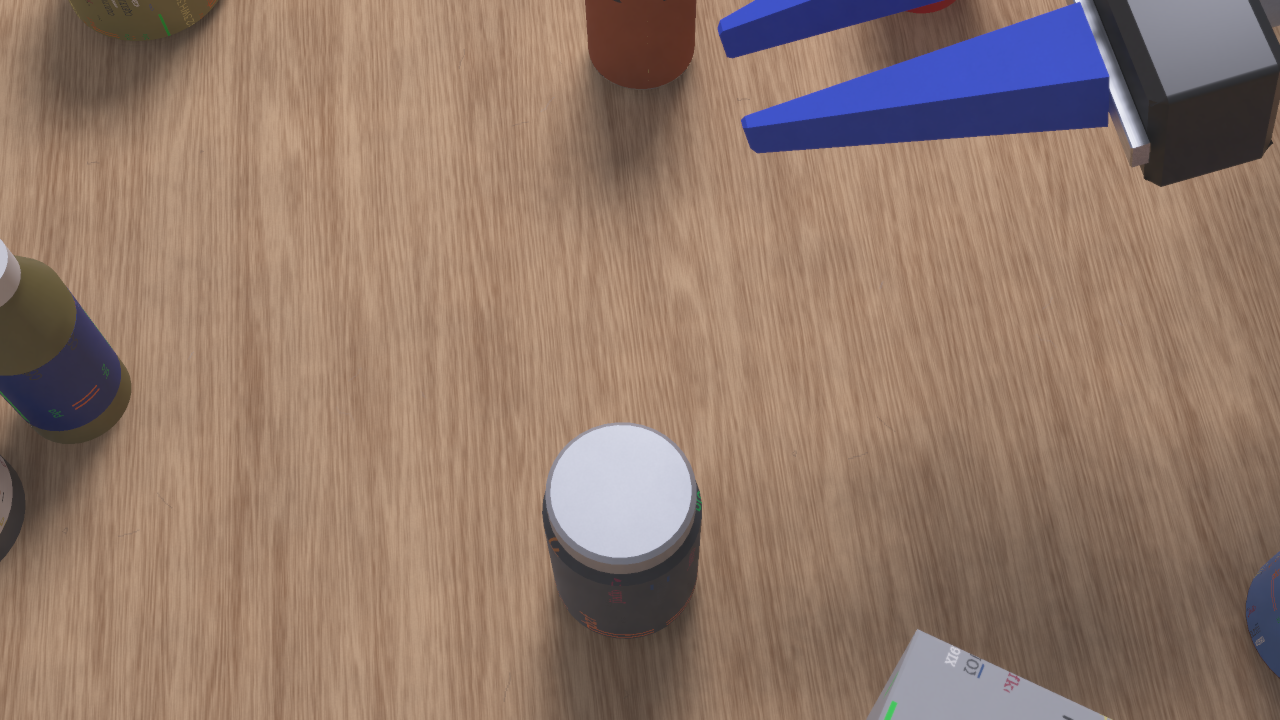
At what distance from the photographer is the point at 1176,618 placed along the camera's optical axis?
2.089 feet

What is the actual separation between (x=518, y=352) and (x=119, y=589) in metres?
0.199

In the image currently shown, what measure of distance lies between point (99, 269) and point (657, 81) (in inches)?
11.01

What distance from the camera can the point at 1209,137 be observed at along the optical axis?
455mm

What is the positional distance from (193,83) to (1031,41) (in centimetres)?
45.2

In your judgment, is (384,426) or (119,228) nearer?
(384,426)

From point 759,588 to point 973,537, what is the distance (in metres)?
0.095

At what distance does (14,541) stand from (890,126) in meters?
0.418

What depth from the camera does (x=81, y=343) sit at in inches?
24.74

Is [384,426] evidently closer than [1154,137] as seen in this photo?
No

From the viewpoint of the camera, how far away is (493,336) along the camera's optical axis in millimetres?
697

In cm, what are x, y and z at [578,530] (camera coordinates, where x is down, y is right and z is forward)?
(6.2, -2.2, 55.1)

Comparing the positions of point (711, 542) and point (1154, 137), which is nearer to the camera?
point (1154, 137)

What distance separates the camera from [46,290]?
603mm

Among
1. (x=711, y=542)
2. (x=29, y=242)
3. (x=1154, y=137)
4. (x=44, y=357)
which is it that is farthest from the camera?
(x=29, y=242)

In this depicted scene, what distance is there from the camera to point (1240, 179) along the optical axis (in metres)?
0.728

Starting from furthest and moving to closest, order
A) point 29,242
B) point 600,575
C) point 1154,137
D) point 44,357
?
point 29,242 → point 44,357 → point 600,575 → point 1154,137

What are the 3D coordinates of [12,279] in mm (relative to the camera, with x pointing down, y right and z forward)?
(-31, -240, 582)

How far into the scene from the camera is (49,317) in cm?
60.3

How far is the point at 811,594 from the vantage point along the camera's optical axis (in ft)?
2.109

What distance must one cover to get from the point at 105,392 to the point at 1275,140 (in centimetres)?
55.7

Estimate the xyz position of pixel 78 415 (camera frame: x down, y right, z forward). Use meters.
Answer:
(0.024, -0.241, 0.655)

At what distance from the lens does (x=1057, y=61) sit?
0.462 m
